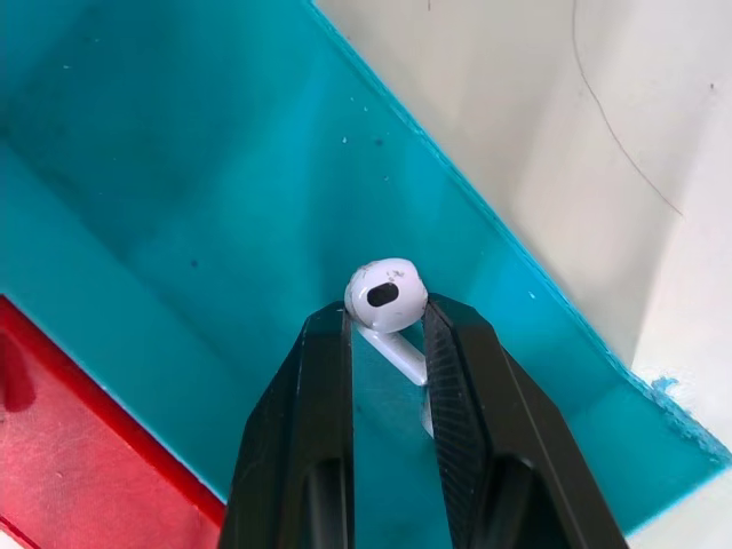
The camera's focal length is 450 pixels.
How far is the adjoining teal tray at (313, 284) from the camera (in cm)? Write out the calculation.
True size ≈ 8.2 cm
Opposite edges: (154, 433), (447, 160)
Size in the image = sqrt((447 - 154)^2 + (433 - 160)^2) = 400 px
Distance from the camera = focal length * true size / size in the image = 450 * 8.2 / 400 = 9.2 cm
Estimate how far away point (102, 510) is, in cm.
9.3
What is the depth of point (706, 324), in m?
0.109
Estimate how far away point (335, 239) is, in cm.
10.5
